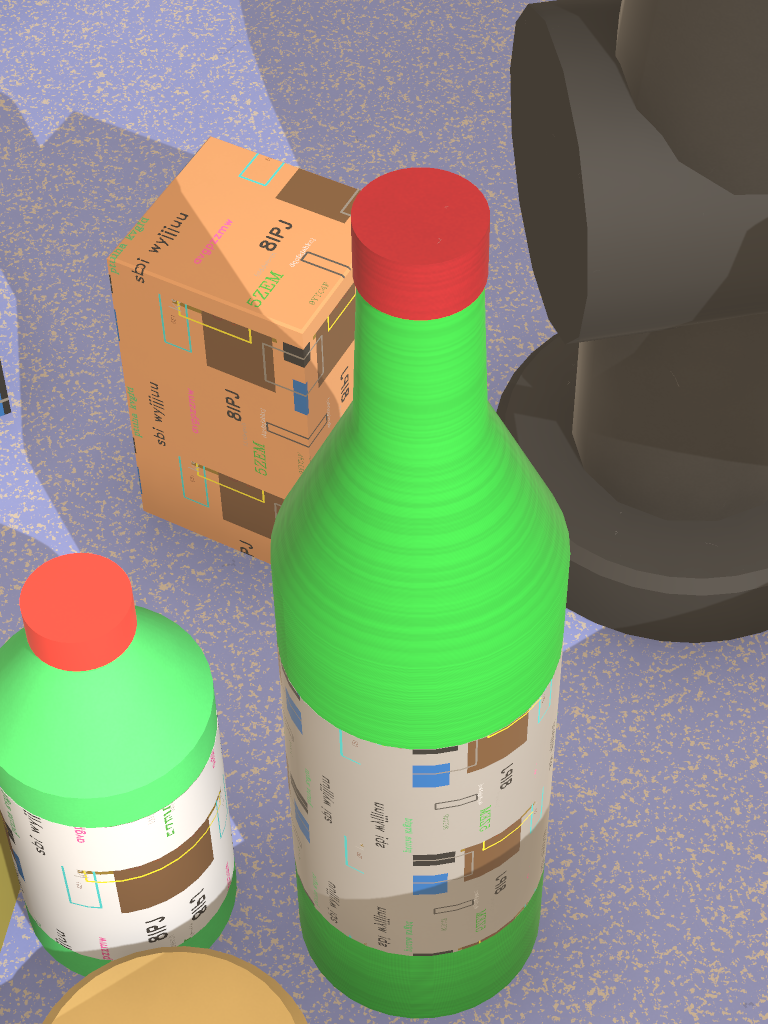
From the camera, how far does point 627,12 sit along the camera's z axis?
2.095 ft

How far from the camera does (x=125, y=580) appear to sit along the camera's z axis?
621 mm

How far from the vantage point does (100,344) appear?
88.7 cm

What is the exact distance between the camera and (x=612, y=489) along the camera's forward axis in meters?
0.789

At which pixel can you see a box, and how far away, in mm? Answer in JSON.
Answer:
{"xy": [235, 338], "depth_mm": 732}

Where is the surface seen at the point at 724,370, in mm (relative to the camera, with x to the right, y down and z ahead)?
(107, -44, 726)

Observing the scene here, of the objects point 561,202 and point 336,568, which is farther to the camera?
point 561,202

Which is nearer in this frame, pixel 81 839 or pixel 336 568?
pixel 336 568

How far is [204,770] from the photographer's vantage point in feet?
2.159

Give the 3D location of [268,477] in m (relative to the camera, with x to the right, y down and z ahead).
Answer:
(-0.039, -0.012, 0.779)

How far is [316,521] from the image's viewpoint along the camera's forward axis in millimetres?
562

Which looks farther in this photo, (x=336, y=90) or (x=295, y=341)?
(x=336, y=90)

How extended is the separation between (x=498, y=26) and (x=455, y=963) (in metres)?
0.468

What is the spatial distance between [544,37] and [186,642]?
0.667 ft

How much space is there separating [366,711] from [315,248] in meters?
0.204

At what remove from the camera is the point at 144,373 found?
2.529 feet

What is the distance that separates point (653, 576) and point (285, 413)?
134 millimetres

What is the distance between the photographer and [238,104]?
38.27 inches
